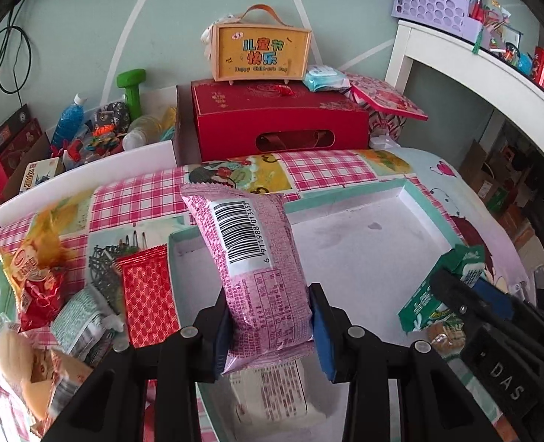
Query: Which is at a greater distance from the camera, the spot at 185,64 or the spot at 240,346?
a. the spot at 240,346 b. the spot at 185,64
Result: b
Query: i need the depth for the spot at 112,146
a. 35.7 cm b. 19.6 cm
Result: a
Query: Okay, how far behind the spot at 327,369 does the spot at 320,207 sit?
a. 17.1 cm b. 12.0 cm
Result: a
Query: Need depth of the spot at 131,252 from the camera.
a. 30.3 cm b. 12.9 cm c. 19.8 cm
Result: c
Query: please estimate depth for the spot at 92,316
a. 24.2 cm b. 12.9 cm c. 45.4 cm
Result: b
